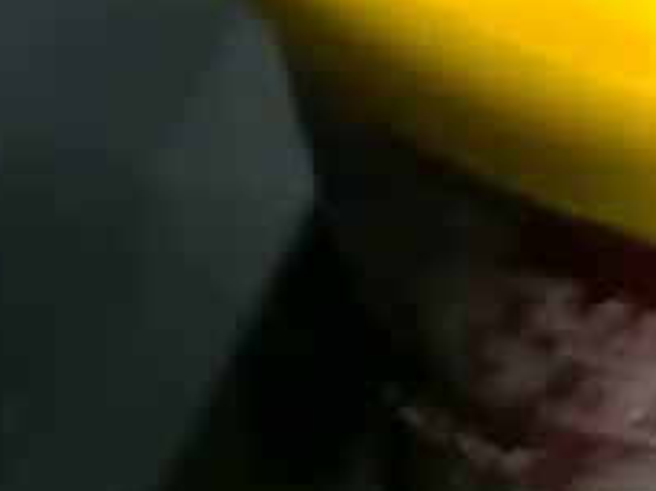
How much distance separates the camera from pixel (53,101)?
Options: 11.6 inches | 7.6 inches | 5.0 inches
11.6 inches
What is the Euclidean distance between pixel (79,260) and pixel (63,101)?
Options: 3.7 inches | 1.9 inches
1.9 inches
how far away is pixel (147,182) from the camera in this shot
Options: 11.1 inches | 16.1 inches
11.1 inches
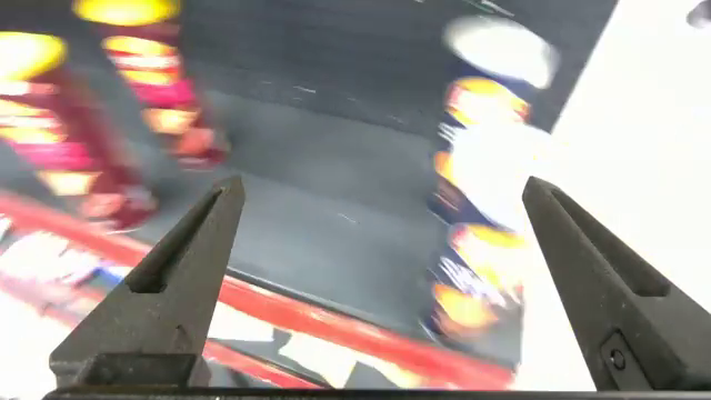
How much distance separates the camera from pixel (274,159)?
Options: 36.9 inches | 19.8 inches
19.8 inches
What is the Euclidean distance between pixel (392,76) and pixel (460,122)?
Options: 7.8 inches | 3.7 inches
7.8 inches
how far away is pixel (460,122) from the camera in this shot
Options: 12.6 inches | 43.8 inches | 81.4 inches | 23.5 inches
12.6 inches
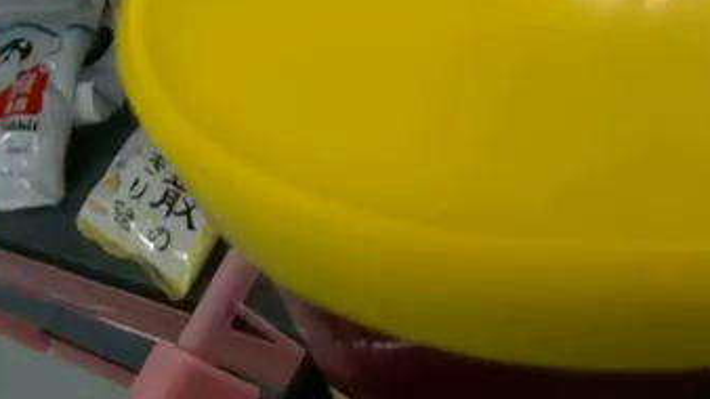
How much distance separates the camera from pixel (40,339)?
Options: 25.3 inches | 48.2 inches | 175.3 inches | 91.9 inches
48.2 inches
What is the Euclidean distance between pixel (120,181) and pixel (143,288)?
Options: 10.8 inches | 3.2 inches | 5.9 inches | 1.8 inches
3.2 inches
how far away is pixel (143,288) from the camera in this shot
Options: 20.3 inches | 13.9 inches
20.3 inches
